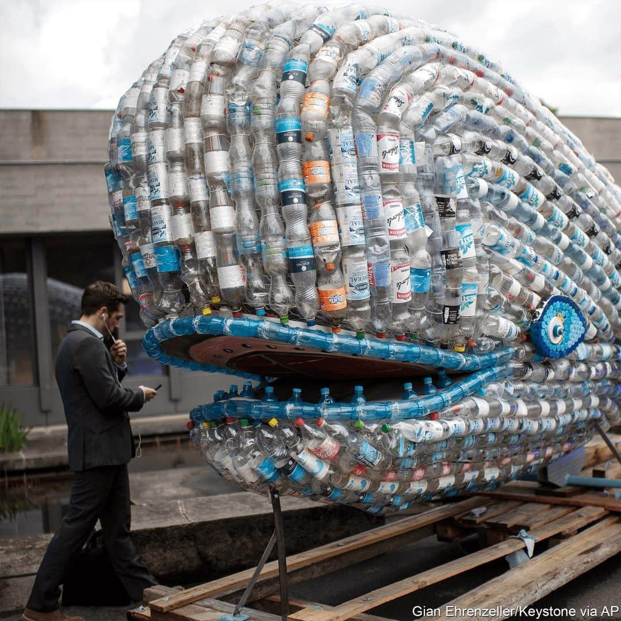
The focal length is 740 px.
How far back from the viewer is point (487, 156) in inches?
132

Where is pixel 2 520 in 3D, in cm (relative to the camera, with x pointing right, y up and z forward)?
(-279, -189, 666)

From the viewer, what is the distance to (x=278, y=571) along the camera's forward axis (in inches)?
140

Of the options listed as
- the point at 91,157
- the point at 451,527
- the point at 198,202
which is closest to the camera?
the point at 198,202

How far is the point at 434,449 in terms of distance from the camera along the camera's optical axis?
311 cm

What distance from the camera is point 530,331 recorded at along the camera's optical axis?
3576mm

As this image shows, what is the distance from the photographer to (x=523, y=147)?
11.8 feet

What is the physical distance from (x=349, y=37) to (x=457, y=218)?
85 cm

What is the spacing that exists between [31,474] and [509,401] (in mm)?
7080

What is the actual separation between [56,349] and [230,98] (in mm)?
9665

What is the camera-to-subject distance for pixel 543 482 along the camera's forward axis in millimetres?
4852

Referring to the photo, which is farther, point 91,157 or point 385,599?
point 91,157

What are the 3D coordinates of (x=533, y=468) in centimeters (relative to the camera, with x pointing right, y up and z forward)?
(125, -88, 412)

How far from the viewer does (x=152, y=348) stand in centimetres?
337

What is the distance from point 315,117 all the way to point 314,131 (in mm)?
52

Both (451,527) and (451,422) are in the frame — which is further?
(451,527)

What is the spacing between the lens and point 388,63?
294cm

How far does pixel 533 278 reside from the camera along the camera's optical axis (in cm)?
350

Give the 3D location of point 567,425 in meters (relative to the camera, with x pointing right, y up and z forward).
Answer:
(1.36, -0.61, 3.91)

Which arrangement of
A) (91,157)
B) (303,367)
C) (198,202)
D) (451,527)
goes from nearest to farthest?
(198,202) < (303,367) < (451,527) < (91,157)

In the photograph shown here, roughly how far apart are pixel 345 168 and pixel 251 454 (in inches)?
46.1

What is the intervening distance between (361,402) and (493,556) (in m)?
1.27

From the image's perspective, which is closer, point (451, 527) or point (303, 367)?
point (303, 367)
